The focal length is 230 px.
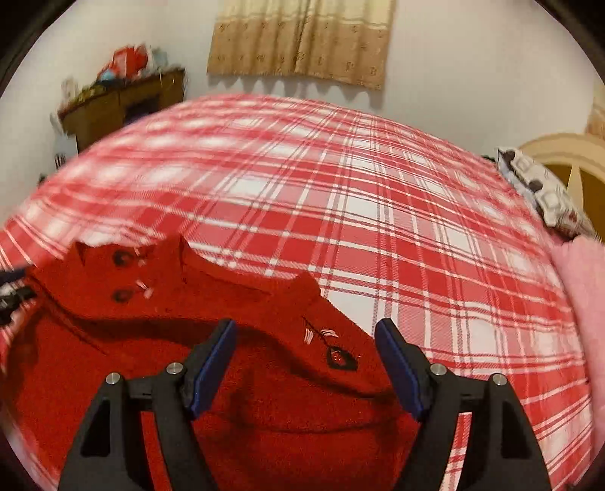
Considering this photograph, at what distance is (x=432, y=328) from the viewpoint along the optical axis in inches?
7.21

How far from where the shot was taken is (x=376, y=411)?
12.8 centimetres

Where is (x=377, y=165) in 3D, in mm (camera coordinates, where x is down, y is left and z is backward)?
(-187, -144, -403)

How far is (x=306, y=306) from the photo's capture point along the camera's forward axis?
178 mm

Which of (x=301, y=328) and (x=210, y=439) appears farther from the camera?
(x=301, y=328)

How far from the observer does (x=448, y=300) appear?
0.207 meters

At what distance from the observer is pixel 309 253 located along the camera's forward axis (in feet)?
0.740

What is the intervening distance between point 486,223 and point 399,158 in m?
0.247

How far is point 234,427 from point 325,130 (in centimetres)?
60.6

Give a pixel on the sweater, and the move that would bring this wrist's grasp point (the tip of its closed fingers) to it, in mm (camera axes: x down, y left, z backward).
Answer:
(246, 378), offset (42, 39, -6)

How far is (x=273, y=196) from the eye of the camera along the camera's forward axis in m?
0.283

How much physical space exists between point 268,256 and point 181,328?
0.105 metres

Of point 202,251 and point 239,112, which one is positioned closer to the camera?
point 202,251

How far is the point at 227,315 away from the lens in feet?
0.531

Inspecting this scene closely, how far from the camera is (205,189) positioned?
11.02 inches

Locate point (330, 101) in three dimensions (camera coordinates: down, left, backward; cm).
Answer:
(-132.3, -22.0, -154.9)

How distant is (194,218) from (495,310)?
380 mm

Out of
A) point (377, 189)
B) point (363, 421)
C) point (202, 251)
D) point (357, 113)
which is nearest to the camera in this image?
point (363, 421)
